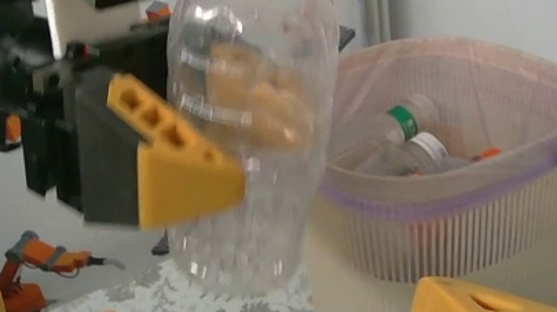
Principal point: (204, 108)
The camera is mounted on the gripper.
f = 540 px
Input: Relative to the camera, what is the 3D location of the bottle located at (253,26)? Give three values in centimeters along the axes x right, y up, z forward.
Output: [1.7, 2.8, 18.8]
